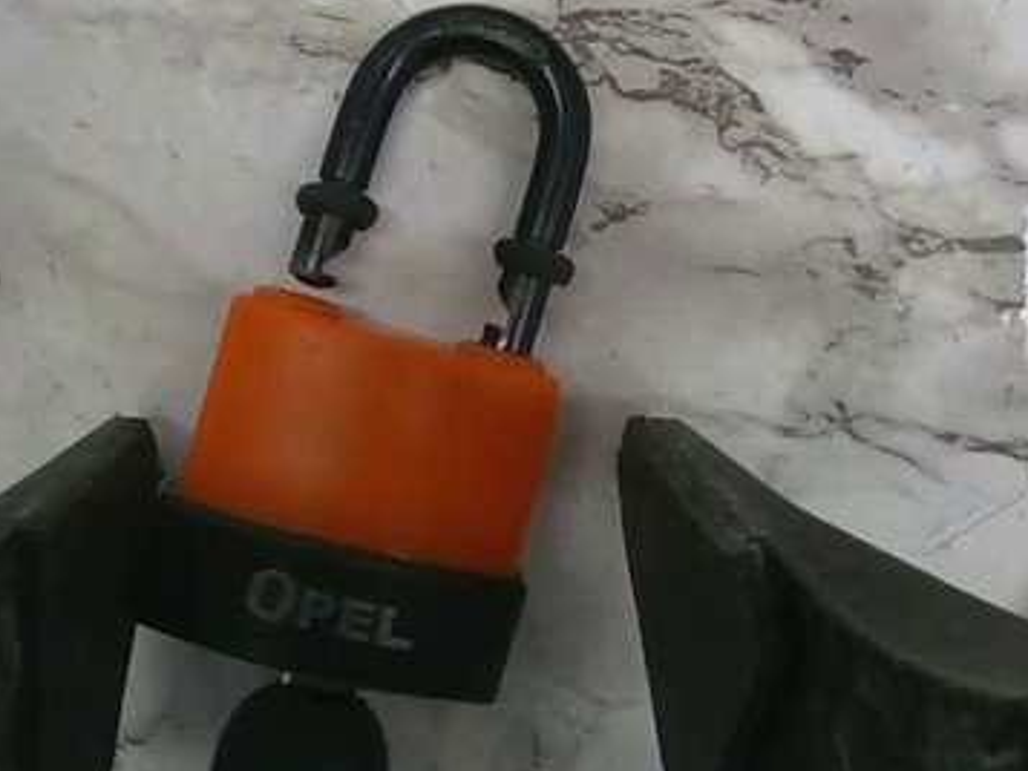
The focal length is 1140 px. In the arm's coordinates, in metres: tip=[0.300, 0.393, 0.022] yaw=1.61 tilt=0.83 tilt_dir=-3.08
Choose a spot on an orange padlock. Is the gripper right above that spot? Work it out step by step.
Orange padlock: at (372, 427)
Going straight down, the gripper lands at: (391, 440)
Offset right in the picture ~ -0.001 m
Offset up in the picture ~ 0.005 m
Picture right, in the arm's axes = (cos(yaw), sin(yaw)) = (cos(1.61), sin(1.61)) = (-0.039, 0.999)
Picture up, in the arm's axes = (-sin(yaw), cos(yaw)) = (-0.999, -0.039)
Move = offset right * picture right + offset up * picture up = -0.001 * (-0.039, 0.999) + 0.005 * (-0.999, -0.039) = (-0.005, -0.001) m
New position = tip + move = (0.300, 0.393) + (-0.005, -0.001) = (0.295, 0.392) m
Length of the move = sqrt((-0.005)**2 + (-0.001)**2) = 0.005 m
Lined up (within 0.02 m)? 0.005 < 0.02, so yes
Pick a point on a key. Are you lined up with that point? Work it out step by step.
Key: at (298, 760)
Going straight down, the gripper lands at: (391, 440)
Offset right in the picture ~ -0.012 m
Offset up in the picture ~ -0.039 m
Picture right, in the arm's axes = (cos(yaw), sin(yaw)) = (cos(1.61), sin(1.61)) = (-0.039, 0.999)
Picture up, in the arm's axes = (-sin(yaw), cos(yaw)) = (-0.999, -0.039)
Move = offset right * picture right + offset up * picture up = -0.012 * (-0.039, 0.999) + (-0.039) * (-0.999, -0.039) = (0.039, -0.010) m
New position = tip + move = (0.300, 0.393) + (0.039, -0.010) = (0.339, 0.383) m
Length of the move = sqrt(0.039**2 + (-0.010)**2) = 0.040 m
Lined up (within 0.02 m)? 0.040 >= 0.02, so no
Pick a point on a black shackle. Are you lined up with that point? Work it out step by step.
Black shackle: at (456, 30)
Going straight down, the gripper lands at: (391, 440)
Offset right in the picture ~ 0.009 m
Offset up in the picture ~ 0.054 m
Picture right, in the arm's axes = (cos(yaw), sin(yaw)) = (cos(1.61), sin(1.61)) = (-0.039, 0.999)
Picture up, in the arm's axes = (-sin(yaw), cos(yaw)) = (-0.999, -0.039)
Move = offset right * picture right + offset up * picture up = 0.009 * (-0.039, 0.999) + 0.054 * (-0.999, -0.039) = (-0.054, 0.007) m
New position = tip + move = (0.300, 0.393) + (-0.054, 0.007) = (0.246, 0.400) m
Length of the move = sqrt((-0.054)**2 + 0.007**2) = 0.054 m
Lined up (within 0.02 m)? 0.054 >= 0.02, so no
